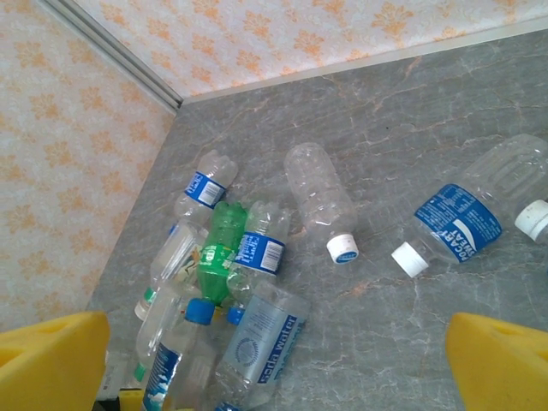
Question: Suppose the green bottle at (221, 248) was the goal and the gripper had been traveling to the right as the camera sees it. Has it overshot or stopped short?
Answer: overshot

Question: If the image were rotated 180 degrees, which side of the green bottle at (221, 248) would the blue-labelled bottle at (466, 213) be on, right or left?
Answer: left

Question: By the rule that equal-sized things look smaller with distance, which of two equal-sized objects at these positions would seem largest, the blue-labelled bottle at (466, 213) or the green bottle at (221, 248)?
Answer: the blue-labelled bottle

